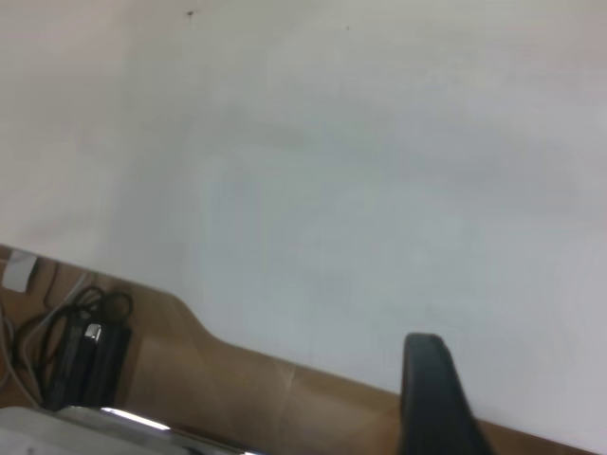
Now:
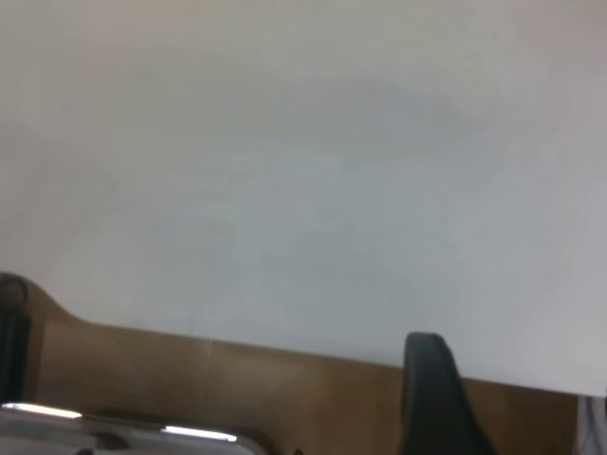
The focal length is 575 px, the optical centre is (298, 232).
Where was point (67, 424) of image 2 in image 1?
[157, 434]
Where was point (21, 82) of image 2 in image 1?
[185, 132]
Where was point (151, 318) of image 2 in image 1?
[271, 347]
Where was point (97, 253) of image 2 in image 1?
[232, 283]
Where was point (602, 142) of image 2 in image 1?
out of view
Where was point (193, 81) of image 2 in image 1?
[329, 141]
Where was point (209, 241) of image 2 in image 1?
[328, 284]
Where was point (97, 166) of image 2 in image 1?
[240, 208]
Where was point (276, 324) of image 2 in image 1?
[382, 367]
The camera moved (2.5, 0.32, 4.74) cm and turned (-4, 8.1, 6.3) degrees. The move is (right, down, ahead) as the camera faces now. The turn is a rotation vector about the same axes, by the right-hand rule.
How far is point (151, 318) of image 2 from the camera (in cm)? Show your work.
In image 1: (271, 347)
Lens distortion: small
Without the rotation = (271, 347) rotated by (4, -8.1, -6.3) degrees = (200, 314)
Parallax in x = 200 − 151 = 49 px
Pixels from centre = 200 − 298 = -98 px
Depth = (focal length × move right − pixels from centre × move ahead) / parallax = (575 × 2.5 − (-98) × 4.74) / 49 = (1437.5 − (-464.52)) / 49 = 1902.02 / 49 = 38.8 cm
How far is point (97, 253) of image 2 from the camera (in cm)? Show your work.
In image 1: (232, 283)
Lens distortion: small
Without the rotation = (232, 283) rotated by (4, -8.1, -6.3) degrees = (152, 255)
Parallax in x = 152 − 97 = 55 px
Pixels from centre = 152 − 298 = -146 px
Depth = (focal length × move right − pixels from centre × move ahead) / parallax = (575 × 2.5 − (-146) × 4.74) / 55 = (1437.5 − (-692.04)) / 55 = 2129.54 / 55 = 38.7 cm
